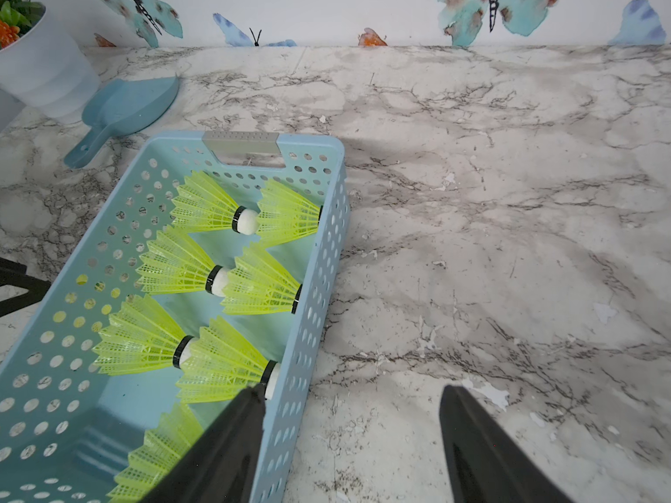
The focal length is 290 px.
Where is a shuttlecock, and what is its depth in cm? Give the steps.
Pixel: (206, 210)
Edges: (213, 230), (215, 182)
Span in the image = sqrt((215 - 213)^2 + (230 - 182)^2) = 48 px
Physical span ≈ 4.7 cm
Distance = focal length * physical span / span in the image = 290 * 4.7 / 48 = 28.4 cm
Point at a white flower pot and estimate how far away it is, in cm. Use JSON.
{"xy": [43, 70], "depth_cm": 41.1}
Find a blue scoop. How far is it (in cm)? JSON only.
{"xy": [113, 102], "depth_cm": 47.8}
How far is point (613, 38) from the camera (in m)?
0.345
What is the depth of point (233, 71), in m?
0.468
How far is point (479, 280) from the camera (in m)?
0.256
